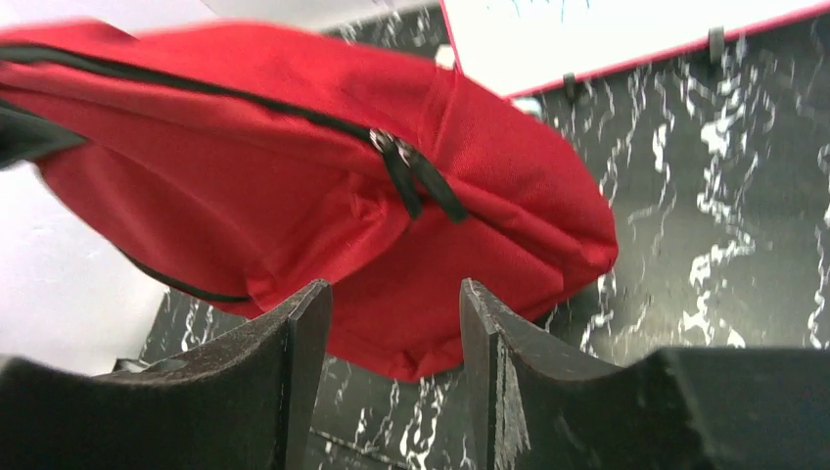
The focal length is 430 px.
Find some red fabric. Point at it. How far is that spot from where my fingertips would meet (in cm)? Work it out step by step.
Where the fingertips would meet: pixel (393, 289), depth ≈ 14.9 cm
Red fabric: pixel (243, 198), depth ≈ 25.6 cm
Forward = object depth − fingertip depth = 25.6 − 14.9 = 10.7 cm
Right of the fingertips ≈ -9.6 cm
Down from the fingertips ≈ -4.2 cm
Straight-line distance = √(forward² + right² + down²) = √(10.7² + (-9.6)² + (-4.2)²) = 15.0 cm
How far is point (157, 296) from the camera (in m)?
0.817
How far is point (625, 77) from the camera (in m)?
0.519
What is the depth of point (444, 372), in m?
0.500
